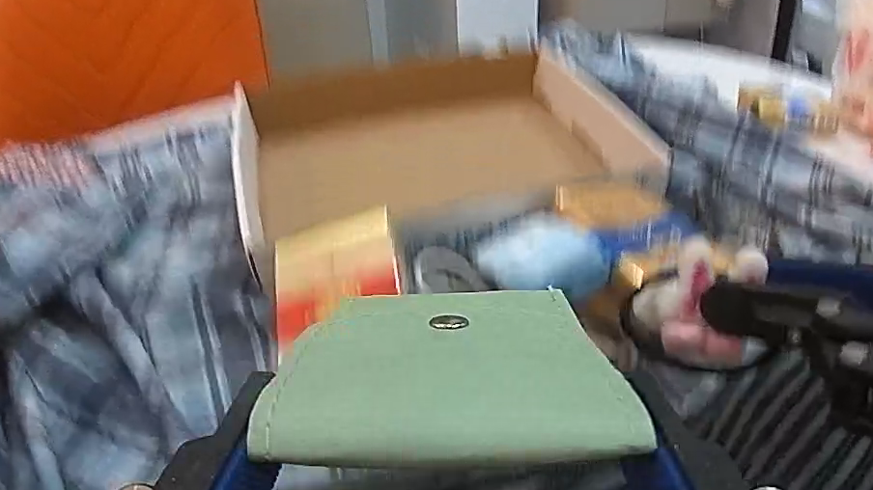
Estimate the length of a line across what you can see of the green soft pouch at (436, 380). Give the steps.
Real span ≈ 6.9 cm
Endpoints: (268, 383), (622, 378)
Apparent span = sqrt((622 - 268)^2 + (383 - 378)^2) = 354 px
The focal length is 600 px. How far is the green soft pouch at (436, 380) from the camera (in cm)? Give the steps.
Distance = focal length * real span / apparent span = 600 * 6.9 / 354 = 11.7 cm
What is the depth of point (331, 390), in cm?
10.6
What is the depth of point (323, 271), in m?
0.248
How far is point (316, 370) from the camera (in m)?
0.114
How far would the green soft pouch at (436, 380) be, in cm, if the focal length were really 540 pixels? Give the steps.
Distance = focal length * real span / apparent span = 540 * 6.9 / 354 = 10.5 cm
